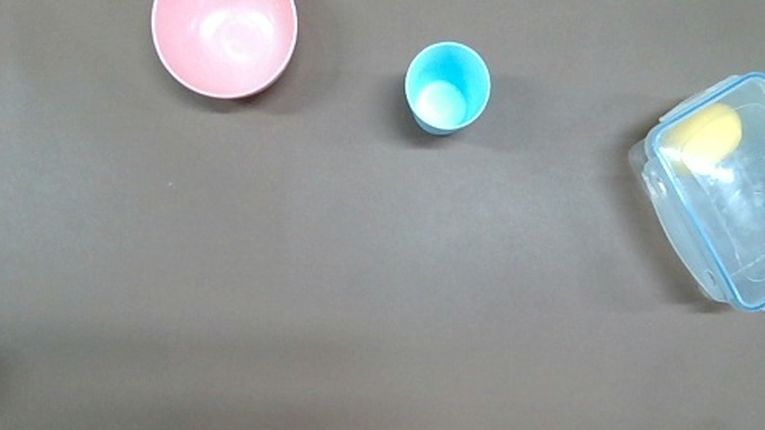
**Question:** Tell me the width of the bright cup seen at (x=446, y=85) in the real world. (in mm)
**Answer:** 82 mm.

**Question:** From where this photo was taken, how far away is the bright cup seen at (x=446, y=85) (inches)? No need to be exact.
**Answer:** 24 in.

